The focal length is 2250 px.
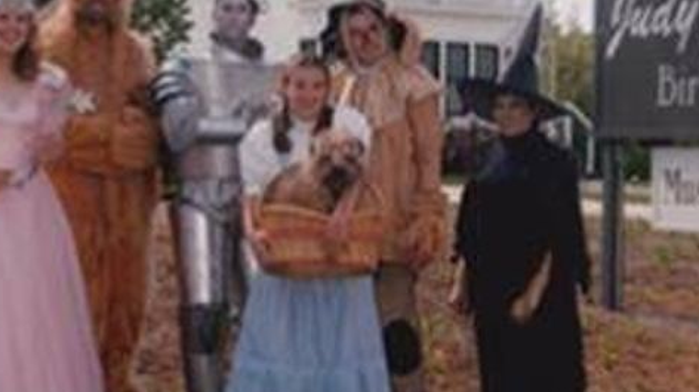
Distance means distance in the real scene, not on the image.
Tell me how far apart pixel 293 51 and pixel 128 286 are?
0.67 m

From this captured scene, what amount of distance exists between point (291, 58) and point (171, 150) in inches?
13.9

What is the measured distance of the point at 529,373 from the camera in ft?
17.6

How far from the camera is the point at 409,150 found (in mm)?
5201

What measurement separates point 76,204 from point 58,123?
20 centimetres

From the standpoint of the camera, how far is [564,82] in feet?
18.1

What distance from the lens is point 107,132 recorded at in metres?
5.15

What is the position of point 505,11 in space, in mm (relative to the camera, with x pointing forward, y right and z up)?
(5345, 372, 441)

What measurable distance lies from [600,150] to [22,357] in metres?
1.51

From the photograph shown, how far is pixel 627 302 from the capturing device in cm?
548

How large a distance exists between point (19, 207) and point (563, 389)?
1.35m

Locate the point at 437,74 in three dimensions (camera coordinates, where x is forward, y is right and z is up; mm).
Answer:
(5205, 204, 281)

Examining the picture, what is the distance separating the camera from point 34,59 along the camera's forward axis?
5103 mm

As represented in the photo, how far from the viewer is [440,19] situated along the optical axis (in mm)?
5255

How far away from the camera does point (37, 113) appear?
5.10m

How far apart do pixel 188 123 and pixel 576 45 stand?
1.05 meters

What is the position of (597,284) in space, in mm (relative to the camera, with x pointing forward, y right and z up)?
(5474, 603, -216)

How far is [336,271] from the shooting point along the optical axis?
5104 mm
